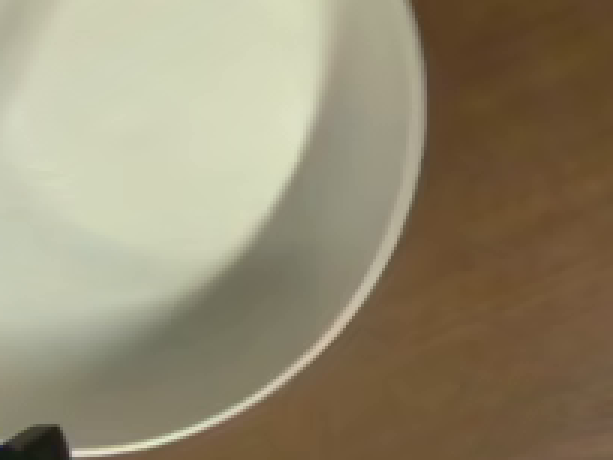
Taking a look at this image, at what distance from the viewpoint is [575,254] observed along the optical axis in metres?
0.327

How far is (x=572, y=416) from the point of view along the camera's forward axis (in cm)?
32.5

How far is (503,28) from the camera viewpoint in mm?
333

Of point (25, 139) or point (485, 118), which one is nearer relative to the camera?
point (485, 118)

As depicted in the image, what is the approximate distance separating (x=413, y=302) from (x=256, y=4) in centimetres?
11.7

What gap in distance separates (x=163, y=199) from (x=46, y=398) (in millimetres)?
74

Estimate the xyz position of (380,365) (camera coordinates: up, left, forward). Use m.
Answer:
(-0.045, -0.026, 0.336)

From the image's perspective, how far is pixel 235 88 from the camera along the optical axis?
0.345m

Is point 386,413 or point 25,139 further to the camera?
point 25,139

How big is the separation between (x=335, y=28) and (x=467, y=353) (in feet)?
0.388

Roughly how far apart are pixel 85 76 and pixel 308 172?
0.284ft

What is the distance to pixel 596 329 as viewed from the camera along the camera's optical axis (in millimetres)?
325

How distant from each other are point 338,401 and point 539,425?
0.223 ft

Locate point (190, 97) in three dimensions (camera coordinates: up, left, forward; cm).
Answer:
(4.7, 3.9, 34.8)

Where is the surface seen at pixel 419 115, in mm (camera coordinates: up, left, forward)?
(34, -34, 288)

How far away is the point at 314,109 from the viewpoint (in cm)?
33.9

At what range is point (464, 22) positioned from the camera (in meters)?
0.336

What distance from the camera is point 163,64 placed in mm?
350

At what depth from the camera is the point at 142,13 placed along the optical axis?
35.1 cm

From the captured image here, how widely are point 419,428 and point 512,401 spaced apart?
3.2 centimetres
